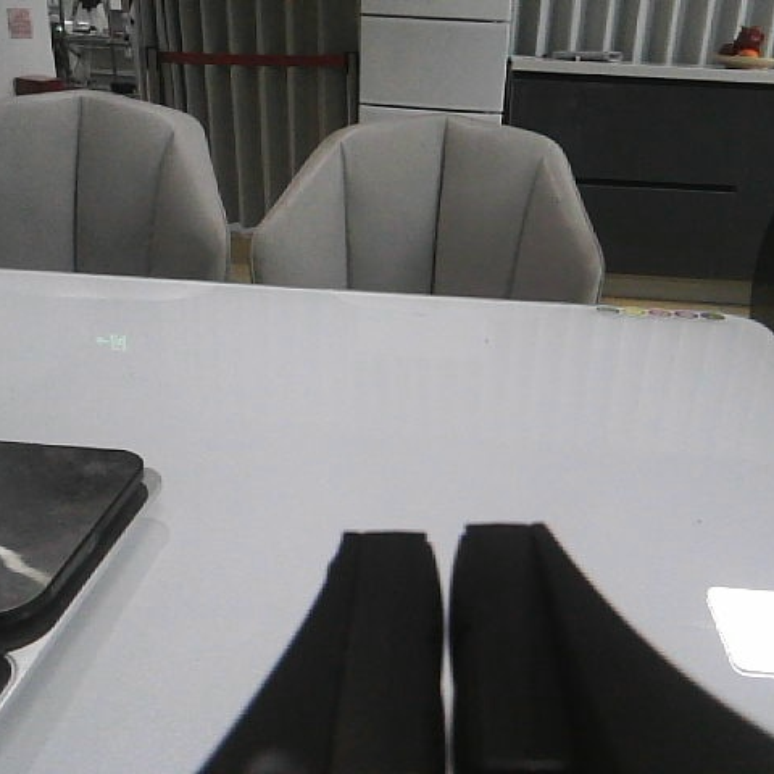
fingertips to the scale @ x=7, y=565 under 20 centimetres? Reply YES or NO.

NO

